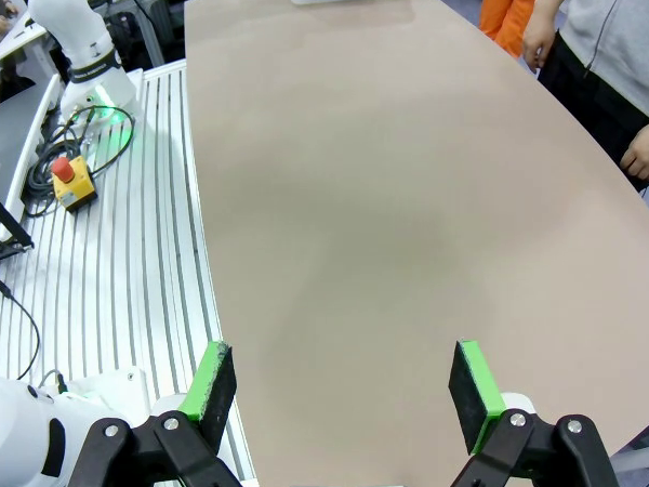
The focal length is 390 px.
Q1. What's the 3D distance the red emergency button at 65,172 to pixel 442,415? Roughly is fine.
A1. Around 72 cm.

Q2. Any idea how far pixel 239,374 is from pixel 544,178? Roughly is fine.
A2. Around 45 cm.

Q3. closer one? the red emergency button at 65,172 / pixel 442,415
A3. Pixel 442,415.

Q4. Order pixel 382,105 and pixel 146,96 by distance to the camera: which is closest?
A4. Pixel 382,105.

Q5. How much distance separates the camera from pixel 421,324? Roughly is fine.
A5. Around 37 cm.

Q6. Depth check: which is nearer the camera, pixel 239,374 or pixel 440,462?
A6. Pixel 440,462.

